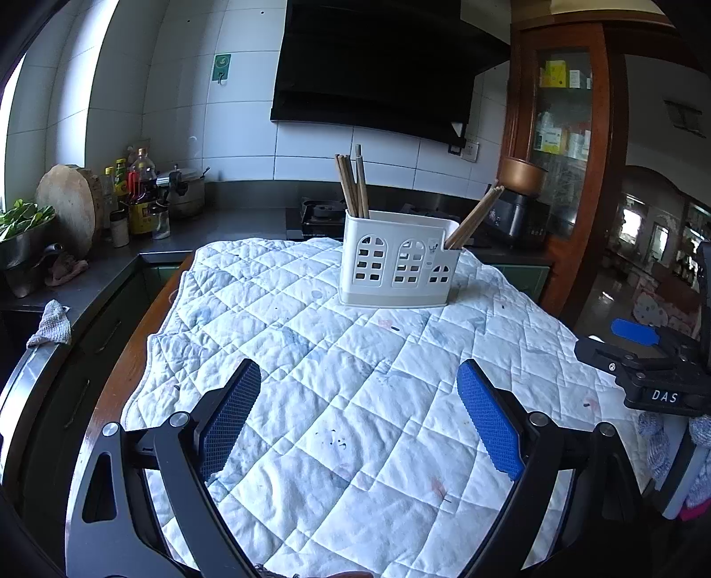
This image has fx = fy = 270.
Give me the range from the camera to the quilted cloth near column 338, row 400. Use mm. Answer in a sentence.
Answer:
From the viewpoint of this photo, the quilted cloth near column 338, row 400 is 270 mm away.
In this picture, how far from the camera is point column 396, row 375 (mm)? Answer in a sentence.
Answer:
Seen from the camera, point column 396, row 375 lies at a depth of 314 mm.
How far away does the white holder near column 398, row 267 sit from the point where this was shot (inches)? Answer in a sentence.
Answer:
From where the picture was taken, the white holder near column 398, row 267 is about 16.6 in away.
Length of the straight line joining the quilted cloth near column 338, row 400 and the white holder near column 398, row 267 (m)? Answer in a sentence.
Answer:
From the quilted cloth near column 338, row 400 to the white holder near column 398, row 267 it is 0.228 m.
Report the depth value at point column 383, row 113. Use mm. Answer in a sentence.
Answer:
Point column 383, row 113 has a depth from the camera of 1005 mm.
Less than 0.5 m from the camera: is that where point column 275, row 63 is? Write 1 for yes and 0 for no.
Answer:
0
